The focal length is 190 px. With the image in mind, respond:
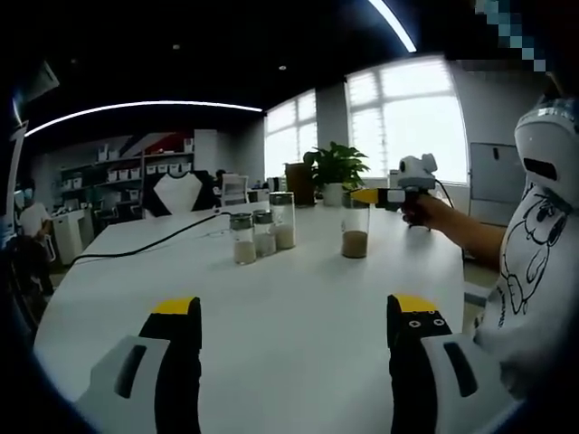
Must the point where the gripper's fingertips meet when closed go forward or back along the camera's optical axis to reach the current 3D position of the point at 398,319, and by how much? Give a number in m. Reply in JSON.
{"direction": "back", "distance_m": 0.050}

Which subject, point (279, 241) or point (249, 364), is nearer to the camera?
point (249, 364)

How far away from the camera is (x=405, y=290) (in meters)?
0.221

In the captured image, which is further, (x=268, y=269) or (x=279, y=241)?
(x=279, y=241)

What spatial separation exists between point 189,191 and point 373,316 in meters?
1.186

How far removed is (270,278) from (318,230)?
0.316 m

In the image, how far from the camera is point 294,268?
31.9 centimetres

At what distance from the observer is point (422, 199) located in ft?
0.980

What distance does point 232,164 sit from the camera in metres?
5.472

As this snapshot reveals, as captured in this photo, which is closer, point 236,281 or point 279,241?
point 236,281

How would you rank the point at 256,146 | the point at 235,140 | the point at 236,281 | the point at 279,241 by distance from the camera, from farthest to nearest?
the point at 235,140, the point at 256,146, the point at 279,241, the point at 236,281

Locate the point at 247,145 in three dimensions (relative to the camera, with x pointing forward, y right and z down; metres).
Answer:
(4.981, -1.326, -1.941)

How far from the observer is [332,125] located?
2.870 m

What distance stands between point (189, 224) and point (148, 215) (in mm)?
444

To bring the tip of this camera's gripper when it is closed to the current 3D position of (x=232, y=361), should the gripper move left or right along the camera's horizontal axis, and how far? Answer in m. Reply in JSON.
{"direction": "left", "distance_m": 0.053}

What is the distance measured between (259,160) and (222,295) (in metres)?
4.725

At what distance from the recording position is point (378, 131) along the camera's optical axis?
233.6 centimetres

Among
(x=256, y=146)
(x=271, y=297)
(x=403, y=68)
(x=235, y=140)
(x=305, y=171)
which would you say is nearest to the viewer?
(x=271, y=297)

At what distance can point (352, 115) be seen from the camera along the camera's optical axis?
2598mm

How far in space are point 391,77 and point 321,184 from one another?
2.339 meters

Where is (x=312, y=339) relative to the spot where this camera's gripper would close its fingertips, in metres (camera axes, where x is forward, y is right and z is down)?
(0.032, 0.020, 0.073)

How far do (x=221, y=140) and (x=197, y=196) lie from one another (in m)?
4.828

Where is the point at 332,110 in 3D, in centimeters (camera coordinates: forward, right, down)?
(280.4, 63.6, -173.4)

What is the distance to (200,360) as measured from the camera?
0.117m

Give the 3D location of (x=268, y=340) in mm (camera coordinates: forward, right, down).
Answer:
(156, -26, 125)

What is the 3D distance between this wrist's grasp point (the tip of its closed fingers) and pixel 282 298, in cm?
12.3

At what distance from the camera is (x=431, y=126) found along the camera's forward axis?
5.649ft
